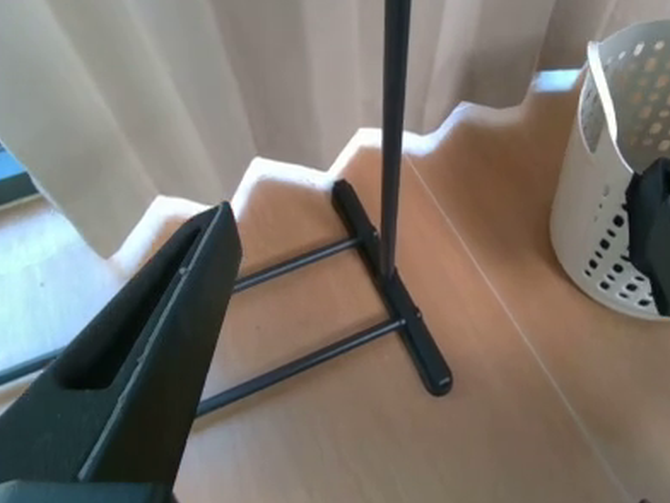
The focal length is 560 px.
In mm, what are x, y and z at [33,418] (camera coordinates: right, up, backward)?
(-64, -36, -129)

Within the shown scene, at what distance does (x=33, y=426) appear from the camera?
0.13 m

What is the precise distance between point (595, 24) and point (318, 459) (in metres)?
0.91

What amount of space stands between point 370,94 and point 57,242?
579mm

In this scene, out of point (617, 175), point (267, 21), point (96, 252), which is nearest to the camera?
point (617, 175)

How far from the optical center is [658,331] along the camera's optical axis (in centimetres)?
84.2

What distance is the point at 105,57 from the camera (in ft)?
2.32

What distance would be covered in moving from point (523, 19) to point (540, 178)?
0.29 m

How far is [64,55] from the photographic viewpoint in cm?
69.8

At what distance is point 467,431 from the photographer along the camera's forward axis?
2.596 feet

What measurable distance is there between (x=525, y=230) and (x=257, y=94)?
505 millimetres

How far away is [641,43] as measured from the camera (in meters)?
0.77

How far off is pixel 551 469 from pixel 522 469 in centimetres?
4.2

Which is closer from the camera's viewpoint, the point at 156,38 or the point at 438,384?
the point at 156,38

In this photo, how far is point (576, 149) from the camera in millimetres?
717

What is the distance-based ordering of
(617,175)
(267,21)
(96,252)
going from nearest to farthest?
1. (617,175)
2. (267,21)
3. (96,252)

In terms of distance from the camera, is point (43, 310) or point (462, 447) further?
point (43, 310)

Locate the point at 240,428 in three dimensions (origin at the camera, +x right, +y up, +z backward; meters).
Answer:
(-0.130, -0.250, -0.818)

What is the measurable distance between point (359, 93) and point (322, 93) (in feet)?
0.41

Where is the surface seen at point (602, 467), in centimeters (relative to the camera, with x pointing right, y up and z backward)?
(37.9, -30.7, -74.9)

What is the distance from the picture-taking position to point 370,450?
78.8 centimetres

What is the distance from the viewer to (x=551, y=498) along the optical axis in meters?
0.74

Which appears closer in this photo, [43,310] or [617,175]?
[617,175]
